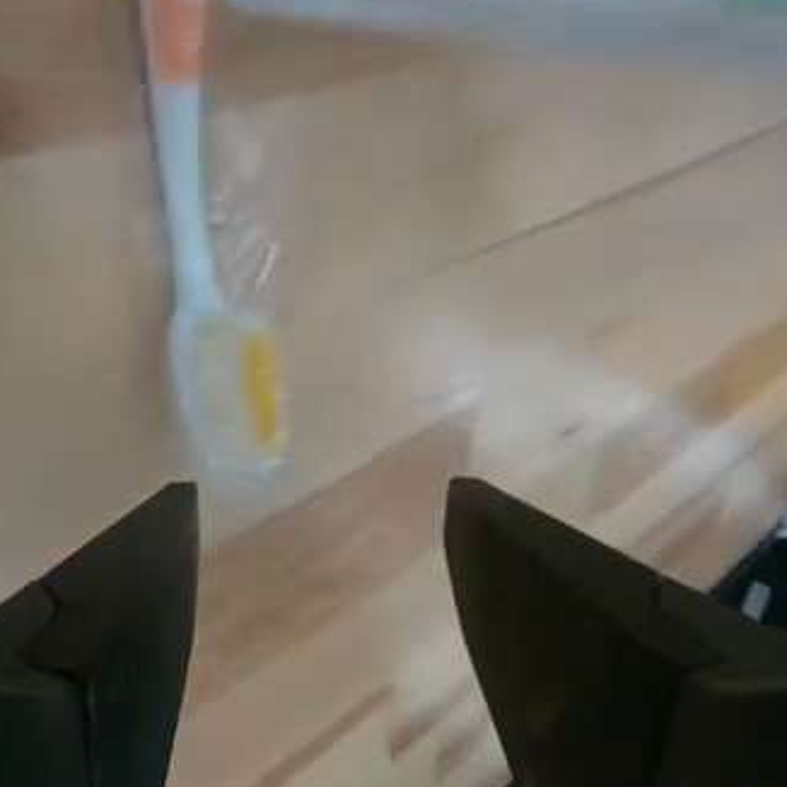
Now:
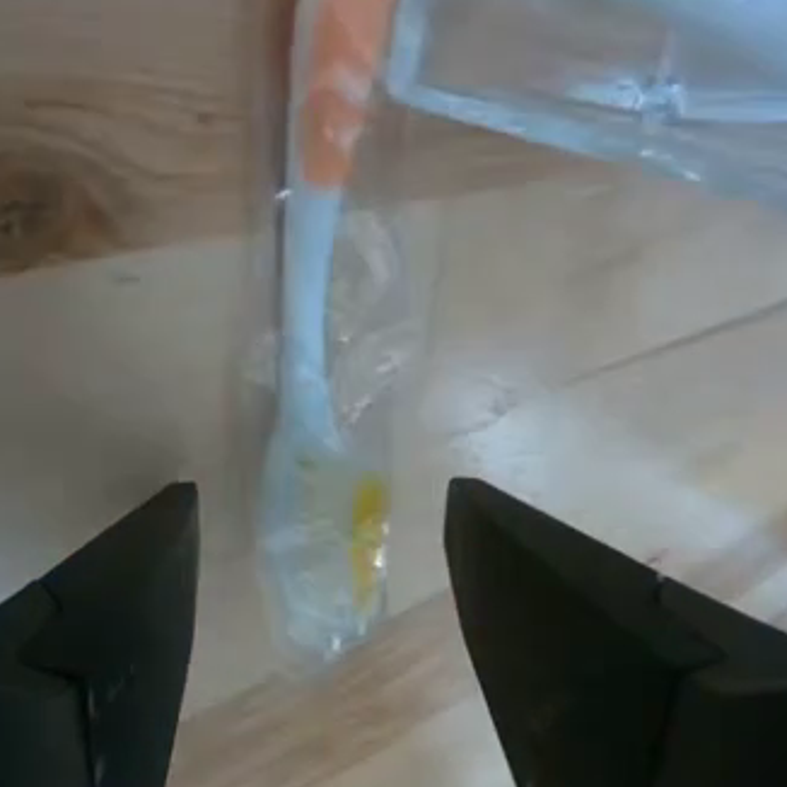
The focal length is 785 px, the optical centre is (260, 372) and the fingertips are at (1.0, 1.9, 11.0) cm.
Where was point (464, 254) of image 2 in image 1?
[327, 147]
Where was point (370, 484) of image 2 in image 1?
[260, 342]
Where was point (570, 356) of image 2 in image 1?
[446, 240]
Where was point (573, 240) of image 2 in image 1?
[430, 128]
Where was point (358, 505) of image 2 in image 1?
[251, 360]
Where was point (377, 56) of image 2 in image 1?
out of view
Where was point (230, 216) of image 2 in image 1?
[105, 120]
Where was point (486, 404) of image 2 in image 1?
[370, 287]
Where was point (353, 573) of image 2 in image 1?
[255, 418]
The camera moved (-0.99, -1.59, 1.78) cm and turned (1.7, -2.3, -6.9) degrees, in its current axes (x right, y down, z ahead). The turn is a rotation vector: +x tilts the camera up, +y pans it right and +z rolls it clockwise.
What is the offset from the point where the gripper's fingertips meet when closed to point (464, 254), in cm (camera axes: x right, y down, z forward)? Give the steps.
Match in image 1: (327, 147)
Lens distortion: small
Corrected for the turn = (327, 147) rotated by (-1.7, 2.3, 6.9) degrees = (383, 182)
Parallax in x = 383 - 464 = -81 px
Pixels from centre = 383 - 260 = 123 px
Depth = (focal length * move right - pixels from centre * move ahead) / parallax = (785 * (-0.99) - 123 * 1.78) / (-81) = (-777.15 - 218.94) / (-81) = -996.09 / (-81) = 12.3 cm
Right of the camera = (x - centre x) * depth / focal length = (464 - 260) * 12.3 / 785 = 3.2 cm
Down from the camera = (y - centre y) * depth / focal length = (254 - 372) * 12.3 / 785 = -1.8 cm
From the fingertips = (right, down, depth) - fingertips = (3.2, -1.8, 12.3) - (1.0, 1.9, 11.0) = (2.2, -3.7, 1.3) cm
Between the fingers? no
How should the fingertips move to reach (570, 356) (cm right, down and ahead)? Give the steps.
Match in image 1: (446, 240)
Lens distortion: small
Corrected for the turn = (446, 240) rotated by (-1.7, 2.3, 6.9) degrees = (492, 288)
Parallax in x = 492 - 570 = -78 px
Pixels from centre = 492 - 260 = 232 px
Depth = (focal length * move right - pixels from centre * move ahead) / parallax = (785 * (-0.99) - 232 * 1.78) / (-78) = (-777.15 - 412.96) / (-78) = -1190.11 / (-78) = 15.3 cm
Right of the camera = (x - centre x) * depth / focal length = (570 - 260) * 15.3 / 785 = 6.0 cm
Down from the camera = (y - centre y) * depth / focal length = (356 - 372) * 15.3 / 785 = -0.3 cm
From the fingertips = (right, down, depth) - fingertips = (6.0, -0.3, 15.3) - (1.0, 1.9, 11.0) = (5.0, -2.2, 4.3) cm
Between the fingers? no
